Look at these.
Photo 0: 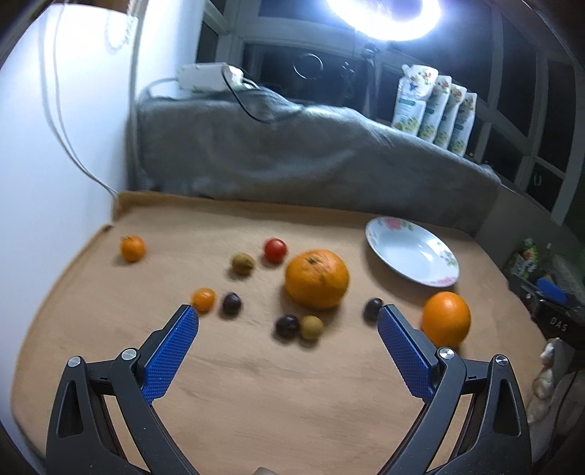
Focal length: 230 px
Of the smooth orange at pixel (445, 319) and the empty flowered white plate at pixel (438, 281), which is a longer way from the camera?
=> empty flowered white plate
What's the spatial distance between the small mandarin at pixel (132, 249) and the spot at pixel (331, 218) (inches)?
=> 12.9
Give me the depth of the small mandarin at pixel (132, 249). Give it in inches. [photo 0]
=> 9.8
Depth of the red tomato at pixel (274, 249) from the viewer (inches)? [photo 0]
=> 11.5
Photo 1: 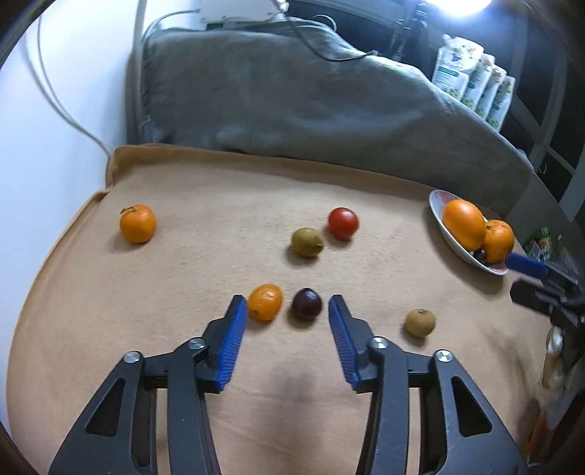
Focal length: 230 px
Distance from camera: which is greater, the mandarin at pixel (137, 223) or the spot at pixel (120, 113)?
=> spot at pixel (120, 113)
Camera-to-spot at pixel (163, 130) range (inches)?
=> 9.8
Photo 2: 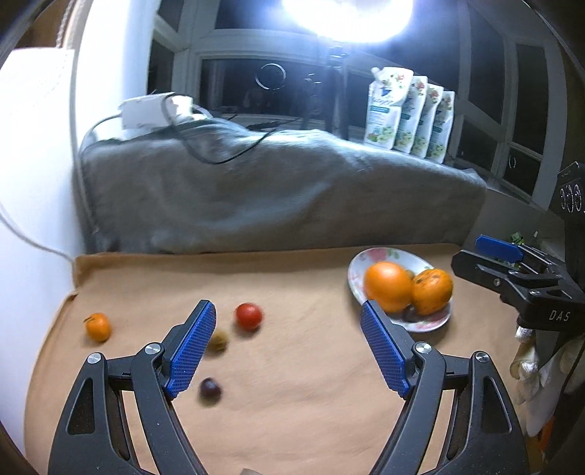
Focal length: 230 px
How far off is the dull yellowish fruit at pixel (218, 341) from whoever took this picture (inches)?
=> 8.6
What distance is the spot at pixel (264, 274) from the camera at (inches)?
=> 13.2
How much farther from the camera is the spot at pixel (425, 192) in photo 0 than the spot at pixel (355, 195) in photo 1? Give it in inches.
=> 4.2
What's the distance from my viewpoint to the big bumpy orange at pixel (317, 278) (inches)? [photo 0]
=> 8.8
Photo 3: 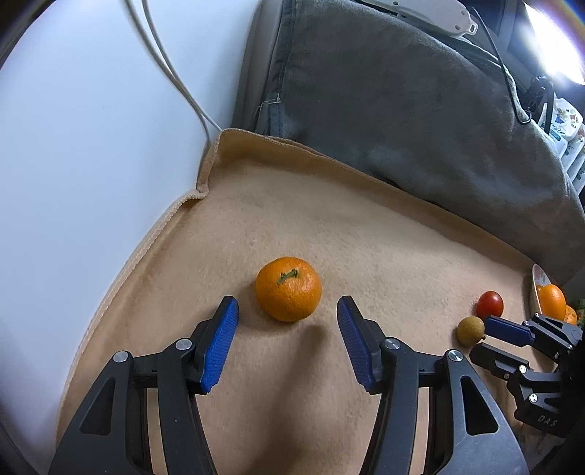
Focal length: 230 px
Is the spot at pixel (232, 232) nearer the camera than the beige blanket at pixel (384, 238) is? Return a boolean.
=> true
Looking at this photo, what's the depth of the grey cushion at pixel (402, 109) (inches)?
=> 6.5
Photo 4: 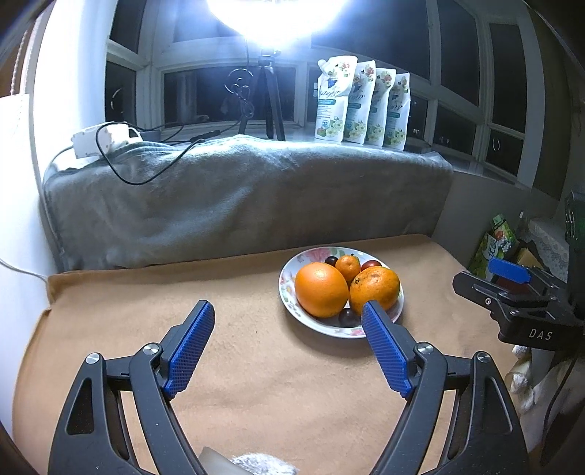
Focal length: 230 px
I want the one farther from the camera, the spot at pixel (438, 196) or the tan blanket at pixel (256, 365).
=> spot at pixel (438, 196)
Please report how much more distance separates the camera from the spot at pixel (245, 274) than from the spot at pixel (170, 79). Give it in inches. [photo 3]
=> 2.0
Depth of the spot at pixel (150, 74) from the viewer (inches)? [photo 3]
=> 2.8
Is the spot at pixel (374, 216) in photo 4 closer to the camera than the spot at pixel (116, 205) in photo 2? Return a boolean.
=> false
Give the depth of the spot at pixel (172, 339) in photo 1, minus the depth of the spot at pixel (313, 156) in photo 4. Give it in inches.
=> -7.4
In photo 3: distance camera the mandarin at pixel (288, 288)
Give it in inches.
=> 4.4
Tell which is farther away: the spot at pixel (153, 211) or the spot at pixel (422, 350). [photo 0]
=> spot at pixel (153, 211)
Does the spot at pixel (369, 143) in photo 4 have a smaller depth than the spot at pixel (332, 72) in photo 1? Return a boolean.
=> false
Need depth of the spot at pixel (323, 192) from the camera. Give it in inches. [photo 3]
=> 7.8
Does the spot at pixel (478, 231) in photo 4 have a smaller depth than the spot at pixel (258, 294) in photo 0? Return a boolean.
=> false
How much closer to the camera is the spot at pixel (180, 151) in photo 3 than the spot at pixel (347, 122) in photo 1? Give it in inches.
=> 4.6
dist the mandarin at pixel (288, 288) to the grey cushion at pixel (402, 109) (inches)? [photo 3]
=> 7.6
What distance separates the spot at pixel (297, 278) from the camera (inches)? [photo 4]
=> 11.2
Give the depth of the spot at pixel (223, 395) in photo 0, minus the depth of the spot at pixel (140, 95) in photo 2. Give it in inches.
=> -9.3
